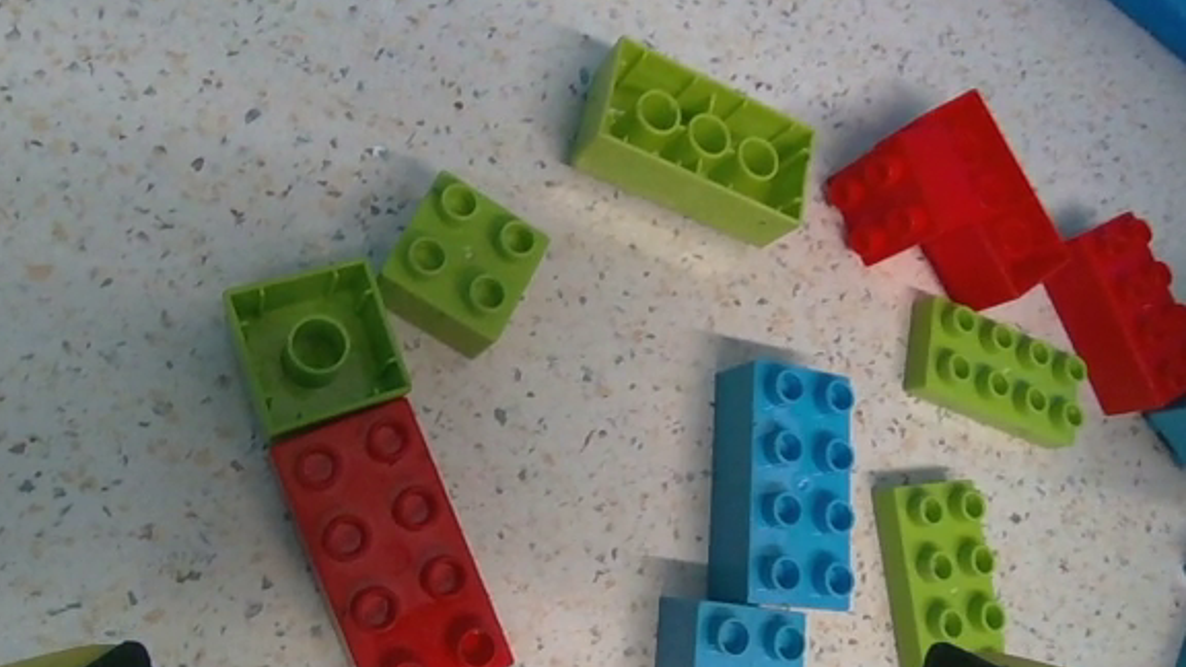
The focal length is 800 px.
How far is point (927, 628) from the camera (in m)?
0.226
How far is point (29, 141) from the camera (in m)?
0.179
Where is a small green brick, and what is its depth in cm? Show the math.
Location: (318, 355)
Endpoints: (292, 279), (339, 415)
Size in pixels = sqrt((339 - 292)^2 + (415 - 279)^2) = 144 px
Physical size ≈ 3.1 cm
Depth = focal length * physical size / size in pixels = 800 * 3.1 / 144 = 17.2 cm
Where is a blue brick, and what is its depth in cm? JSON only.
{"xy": [729, 659], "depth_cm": 19.2}
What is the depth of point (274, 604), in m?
0.178
